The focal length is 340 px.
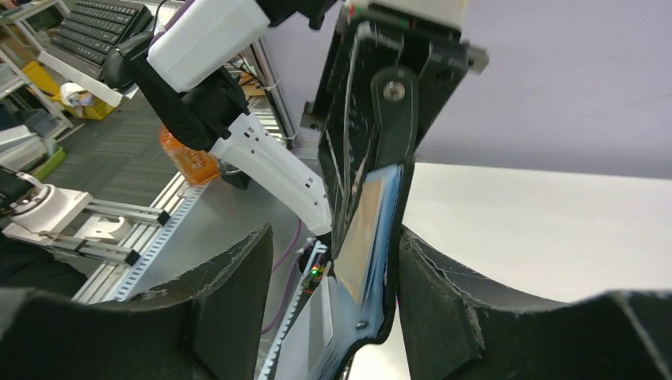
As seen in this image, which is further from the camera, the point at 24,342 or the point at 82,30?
the point at 82,30

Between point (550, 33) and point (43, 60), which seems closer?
point (550, 33)

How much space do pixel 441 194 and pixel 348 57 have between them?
0.536 meters

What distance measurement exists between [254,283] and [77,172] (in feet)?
9.850

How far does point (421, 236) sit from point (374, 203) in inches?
19.36

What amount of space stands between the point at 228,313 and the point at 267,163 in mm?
374

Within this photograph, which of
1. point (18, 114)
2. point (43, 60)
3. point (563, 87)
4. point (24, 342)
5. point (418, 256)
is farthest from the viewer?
point (18, 114)

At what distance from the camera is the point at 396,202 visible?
0.441 ft

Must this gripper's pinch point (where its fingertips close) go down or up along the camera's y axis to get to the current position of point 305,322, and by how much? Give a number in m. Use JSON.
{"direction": "down", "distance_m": 0.052}

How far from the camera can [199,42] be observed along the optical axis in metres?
0.327

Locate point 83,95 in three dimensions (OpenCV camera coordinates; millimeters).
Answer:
(-2063, -790, 2791)

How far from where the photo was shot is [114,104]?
485 mm

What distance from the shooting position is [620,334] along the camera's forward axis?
3.4 centimetres

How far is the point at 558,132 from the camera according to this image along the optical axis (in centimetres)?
62.2

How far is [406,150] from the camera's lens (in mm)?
173

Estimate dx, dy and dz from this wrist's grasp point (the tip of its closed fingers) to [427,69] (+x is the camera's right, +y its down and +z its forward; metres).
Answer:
(0.045, -0.074, 0.011)

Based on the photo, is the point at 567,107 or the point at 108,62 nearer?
the point at 108,62

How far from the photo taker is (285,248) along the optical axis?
2.173 ft

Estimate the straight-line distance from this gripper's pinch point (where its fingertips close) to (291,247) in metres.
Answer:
0.524

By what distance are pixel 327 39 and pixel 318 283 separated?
0.446 meters

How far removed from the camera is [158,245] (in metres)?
0.740

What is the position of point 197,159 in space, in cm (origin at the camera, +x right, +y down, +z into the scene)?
(-31.6, -7.4, 79.2)

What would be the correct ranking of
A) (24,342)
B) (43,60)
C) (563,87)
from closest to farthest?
(24,342), (563,87), (43,60)

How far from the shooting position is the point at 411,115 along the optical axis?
16.8 cm

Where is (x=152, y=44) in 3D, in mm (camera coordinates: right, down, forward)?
(-196, -158, 367)

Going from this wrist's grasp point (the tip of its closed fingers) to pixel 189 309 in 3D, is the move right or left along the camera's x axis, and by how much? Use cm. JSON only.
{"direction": "left", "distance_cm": 2.6}
